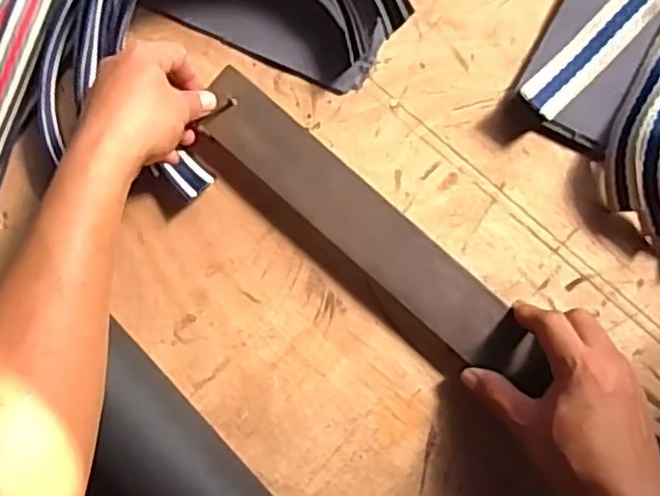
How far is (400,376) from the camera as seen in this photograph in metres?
0.510

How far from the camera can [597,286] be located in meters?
0.513

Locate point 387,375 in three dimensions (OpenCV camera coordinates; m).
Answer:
(0.041, 0.093, 0.510)

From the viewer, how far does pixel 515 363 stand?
49.2cm

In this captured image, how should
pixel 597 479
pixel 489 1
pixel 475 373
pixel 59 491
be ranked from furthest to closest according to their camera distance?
pixel 489 1, pixel 475 373, pixel 597 479, pixel 59 491

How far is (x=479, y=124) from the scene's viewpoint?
0.526m

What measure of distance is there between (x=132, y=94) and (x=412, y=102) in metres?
0.208

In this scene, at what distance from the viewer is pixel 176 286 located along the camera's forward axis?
20.44 inches

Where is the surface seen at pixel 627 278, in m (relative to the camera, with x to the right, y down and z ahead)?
(0.204, 0.022, 0.513)

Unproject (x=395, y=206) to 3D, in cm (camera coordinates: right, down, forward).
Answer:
(4.7, -2.9, 52.1)

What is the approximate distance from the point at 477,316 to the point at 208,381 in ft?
0.653

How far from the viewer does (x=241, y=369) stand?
514 millimetres

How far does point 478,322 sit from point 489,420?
2.78 inches

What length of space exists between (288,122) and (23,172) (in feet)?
0.693

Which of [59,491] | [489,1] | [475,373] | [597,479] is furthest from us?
[489,1]

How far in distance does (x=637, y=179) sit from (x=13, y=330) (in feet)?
1.327

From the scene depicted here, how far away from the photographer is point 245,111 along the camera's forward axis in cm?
50.8

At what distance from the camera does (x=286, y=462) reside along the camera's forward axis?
50.5 cm

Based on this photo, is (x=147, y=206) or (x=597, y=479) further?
(x=147, y=206)

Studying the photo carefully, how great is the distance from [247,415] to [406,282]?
5.95 inches

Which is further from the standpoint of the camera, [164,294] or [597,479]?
[164,294]

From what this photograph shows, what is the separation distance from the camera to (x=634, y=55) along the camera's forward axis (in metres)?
0.520
